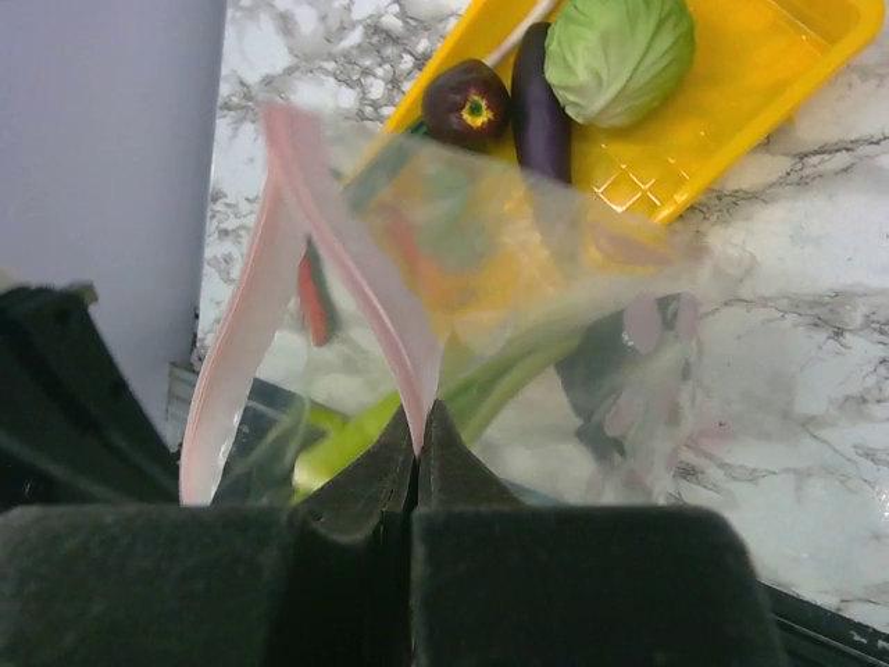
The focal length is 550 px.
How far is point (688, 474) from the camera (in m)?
0.421
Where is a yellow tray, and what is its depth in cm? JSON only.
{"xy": [767, 52], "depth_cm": 37.8}
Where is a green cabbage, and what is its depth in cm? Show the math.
Location: (618, 54)
Edge pixels: (545, 63), (691, 63)
Span in pixels = 691 − 545 = 146 px
Actual span ≈ 9.9 cm
Distance from the camera = focal length × actual span ÷ span in pixels = 550 × 9.9 ÷ 146 = 37.3 cm
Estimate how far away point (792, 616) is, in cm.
38.5
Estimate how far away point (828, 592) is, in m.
0.374
